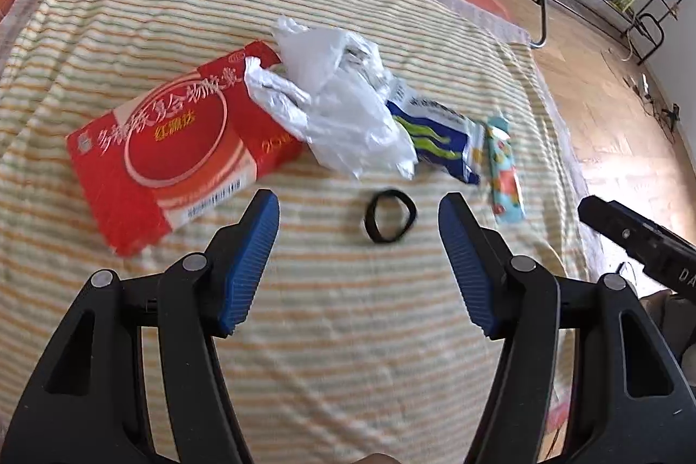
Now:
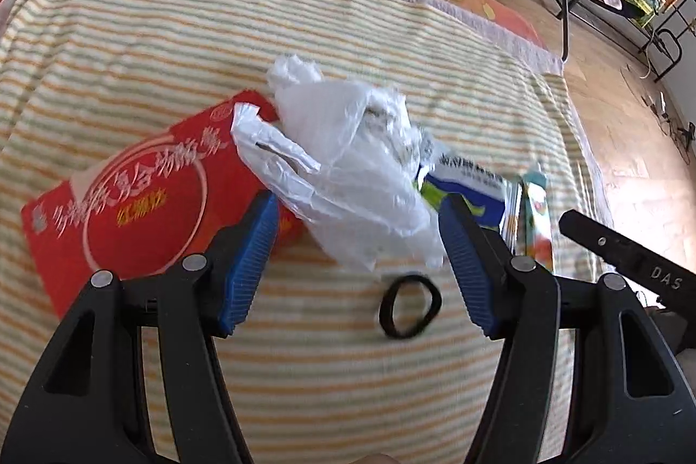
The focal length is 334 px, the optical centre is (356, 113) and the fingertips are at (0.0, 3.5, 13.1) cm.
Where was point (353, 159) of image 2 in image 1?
[337, 84]
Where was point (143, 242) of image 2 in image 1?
[176, 151]
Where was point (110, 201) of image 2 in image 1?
[149, 122]
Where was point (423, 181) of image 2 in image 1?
[396, 114]
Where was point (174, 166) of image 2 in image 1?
[201, 95]
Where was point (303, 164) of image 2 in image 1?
[299, 96]
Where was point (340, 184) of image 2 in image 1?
[329, 107]
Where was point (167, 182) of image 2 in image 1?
[195, 106]
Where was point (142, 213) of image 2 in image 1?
[176, 129]
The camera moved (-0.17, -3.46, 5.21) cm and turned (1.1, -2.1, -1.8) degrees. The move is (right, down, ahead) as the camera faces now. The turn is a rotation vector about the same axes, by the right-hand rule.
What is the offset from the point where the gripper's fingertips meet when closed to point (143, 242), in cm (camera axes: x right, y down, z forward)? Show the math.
Match in image 1: (176, 151)
Lens distortion: too large to triangulate
Estimated depth: about 11.4 cm
Right of the camera: about -9.2 cm
Down from the camera: about 5.6 cm
Offset = (right, down, depth) - fingertips = (-9.2, 5.6, 11.4) - (0.0, 3.5, 13.1) = (-9.2, 2.1, -1.7) cm
Between the fingers? no
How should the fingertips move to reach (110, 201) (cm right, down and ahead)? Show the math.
Match in image 1: (149, 122)
Lens distortion: too large to triangulate
Estimated depth: about 11.6 cm
Right of the camera: about -11.1 cm
Down from the camera: about 4.0 cm
Offset = (right, down, depth) - fingertips = (-11.1, 4.0, 11.6) - (0.0, 3.5, 13.1) = (-11.1, 0.5, -1.5) cm
Between the fingers? no
